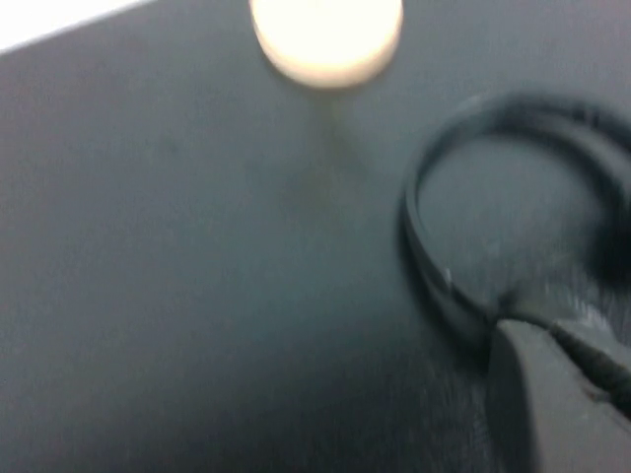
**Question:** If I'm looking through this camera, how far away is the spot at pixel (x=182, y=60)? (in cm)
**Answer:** Estimated at 46.2 centimeters.

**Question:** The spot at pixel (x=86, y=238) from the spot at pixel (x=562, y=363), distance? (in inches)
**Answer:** About 13.7 inches apart.

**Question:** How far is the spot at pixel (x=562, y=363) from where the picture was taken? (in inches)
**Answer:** Maybe 3.8 inches.

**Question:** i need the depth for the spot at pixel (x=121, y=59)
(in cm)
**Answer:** 46.5 centimeters or so.

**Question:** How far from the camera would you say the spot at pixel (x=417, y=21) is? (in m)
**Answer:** 0.469 meters or so.

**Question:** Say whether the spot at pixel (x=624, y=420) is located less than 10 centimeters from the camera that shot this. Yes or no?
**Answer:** Yes

